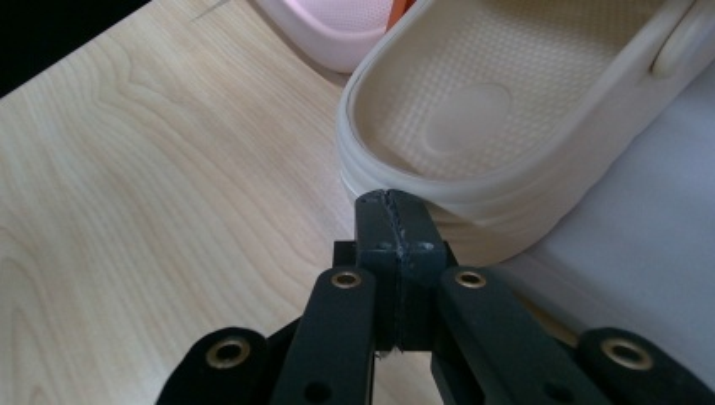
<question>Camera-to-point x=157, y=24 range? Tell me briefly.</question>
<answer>Looks like 30.6 cm.</answer>
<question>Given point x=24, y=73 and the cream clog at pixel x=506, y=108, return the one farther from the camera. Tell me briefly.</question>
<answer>Farther: point x=24, y=73</answer>
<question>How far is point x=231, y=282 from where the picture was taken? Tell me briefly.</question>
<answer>The camera is 16.9 cm from point x=231, y=282.</answer>
